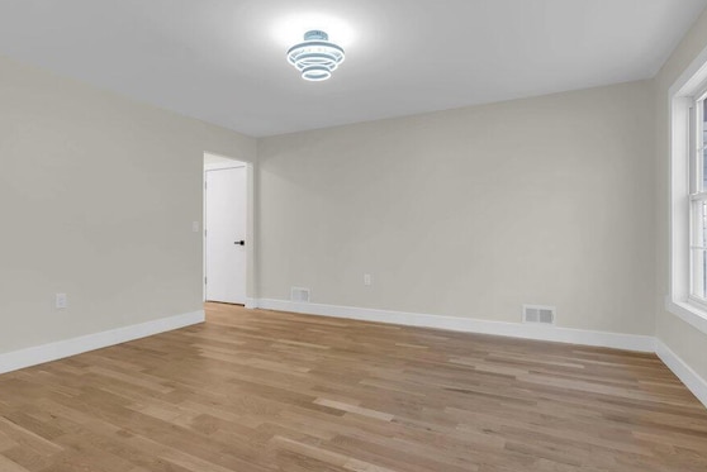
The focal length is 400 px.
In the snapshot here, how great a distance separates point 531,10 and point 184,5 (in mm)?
2115

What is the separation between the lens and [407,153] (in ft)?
15.4

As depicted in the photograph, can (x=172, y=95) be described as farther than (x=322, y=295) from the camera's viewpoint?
No

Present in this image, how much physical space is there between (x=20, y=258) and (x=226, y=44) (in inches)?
91.9

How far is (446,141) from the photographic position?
449cm

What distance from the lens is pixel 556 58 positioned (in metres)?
3.20

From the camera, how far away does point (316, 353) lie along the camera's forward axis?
3516mm

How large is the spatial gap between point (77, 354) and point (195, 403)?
174cm

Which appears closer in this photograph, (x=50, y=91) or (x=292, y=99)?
(x=50, y=91)

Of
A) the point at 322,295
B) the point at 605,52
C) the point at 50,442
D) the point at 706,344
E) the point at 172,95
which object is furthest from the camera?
the point at 322,295

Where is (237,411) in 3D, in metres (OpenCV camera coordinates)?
(-0.68, 1.04, 2.33)

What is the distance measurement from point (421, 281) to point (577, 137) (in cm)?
214

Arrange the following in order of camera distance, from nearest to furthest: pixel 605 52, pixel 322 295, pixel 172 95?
pixel 605 52 < pixel 172 95 < pixel 322 295

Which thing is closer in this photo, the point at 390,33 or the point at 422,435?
the point at 422,435

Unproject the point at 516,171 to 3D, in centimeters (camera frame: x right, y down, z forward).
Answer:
(167, -66, 417)

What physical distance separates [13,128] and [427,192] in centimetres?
383

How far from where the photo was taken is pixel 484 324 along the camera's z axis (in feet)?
14.0

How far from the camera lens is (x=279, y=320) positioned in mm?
4821

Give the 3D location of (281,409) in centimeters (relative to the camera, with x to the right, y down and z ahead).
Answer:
(-43, 104, 237)

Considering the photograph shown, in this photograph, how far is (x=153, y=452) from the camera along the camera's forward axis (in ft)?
6.19

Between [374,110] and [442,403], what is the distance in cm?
319

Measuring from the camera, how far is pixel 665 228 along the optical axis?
3348mm

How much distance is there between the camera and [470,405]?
245 centimetres
